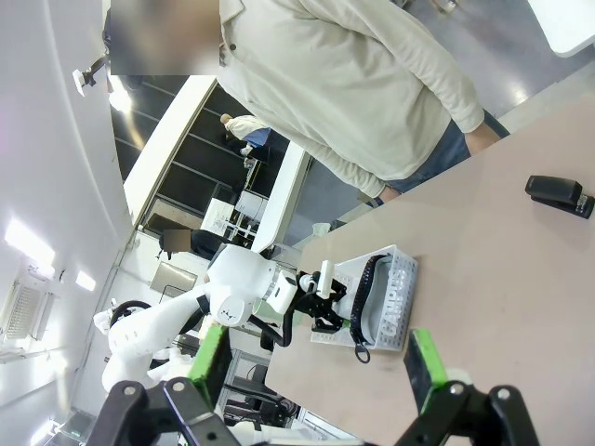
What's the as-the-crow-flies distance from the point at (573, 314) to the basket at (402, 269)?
358 millimetres
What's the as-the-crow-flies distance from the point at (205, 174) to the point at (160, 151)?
777 millimetres
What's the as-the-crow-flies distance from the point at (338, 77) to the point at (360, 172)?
313 millimetres
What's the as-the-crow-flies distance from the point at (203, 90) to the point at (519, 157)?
5047 millimetres
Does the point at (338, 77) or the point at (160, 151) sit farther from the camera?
the point at (160, 151)
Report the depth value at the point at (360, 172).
868 millimetres
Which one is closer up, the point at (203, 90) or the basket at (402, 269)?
the basket at (402, 269)
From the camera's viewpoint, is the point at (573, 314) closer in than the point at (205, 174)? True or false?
true
